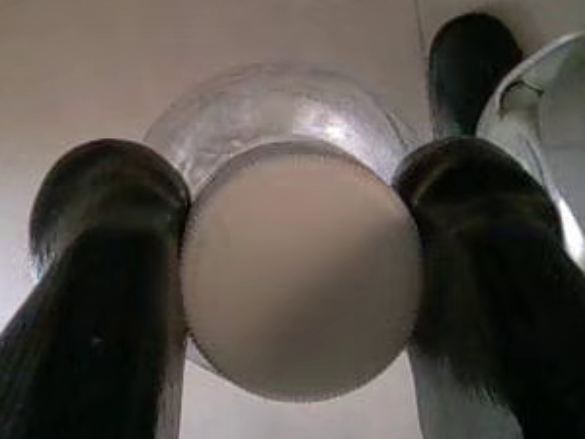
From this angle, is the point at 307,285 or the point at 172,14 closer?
the point at 307,285

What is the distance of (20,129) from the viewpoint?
65.5cm

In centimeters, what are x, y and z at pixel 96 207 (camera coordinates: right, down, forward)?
(-2.1, -0.1, 8.2)

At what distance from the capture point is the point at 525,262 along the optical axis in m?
0.074

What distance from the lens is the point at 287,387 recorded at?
0.089 m

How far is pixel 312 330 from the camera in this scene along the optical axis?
0.087 m

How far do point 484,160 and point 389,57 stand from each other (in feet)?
1.727

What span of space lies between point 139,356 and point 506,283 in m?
0.033

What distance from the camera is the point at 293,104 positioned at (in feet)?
0.444

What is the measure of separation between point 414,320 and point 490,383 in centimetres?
2.2

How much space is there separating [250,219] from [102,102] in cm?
58.0

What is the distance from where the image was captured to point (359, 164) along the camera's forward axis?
0.088 metres

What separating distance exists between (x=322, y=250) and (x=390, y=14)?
53.7 cm

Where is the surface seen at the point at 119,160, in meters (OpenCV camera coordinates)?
(-0.020, -0.007, 0.092)

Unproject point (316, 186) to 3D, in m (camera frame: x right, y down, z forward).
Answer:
(0.003, -0.004, 0.086)

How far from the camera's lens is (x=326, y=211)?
8.6cm

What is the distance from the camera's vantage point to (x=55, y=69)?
2.080ft

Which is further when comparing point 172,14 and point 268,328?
point 172,14

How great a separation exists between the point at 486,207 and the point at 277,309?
0.025m

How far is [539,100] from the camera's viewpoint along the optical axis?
28.7 cm
